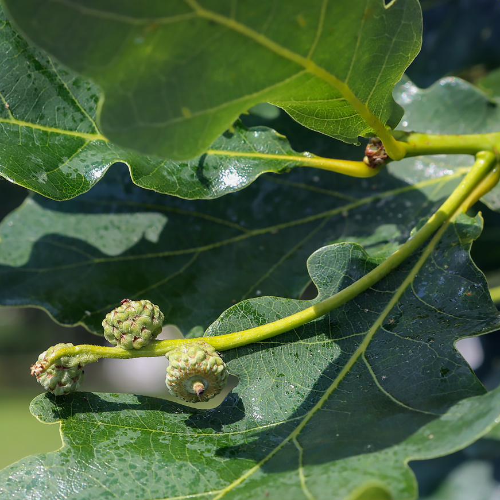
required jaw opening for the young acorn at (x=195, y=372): 1.1 centimeters
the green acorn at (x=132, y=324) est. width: 1.1 centimeters
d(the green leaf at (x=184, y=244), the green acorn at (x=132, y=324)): 5.3 centimeters
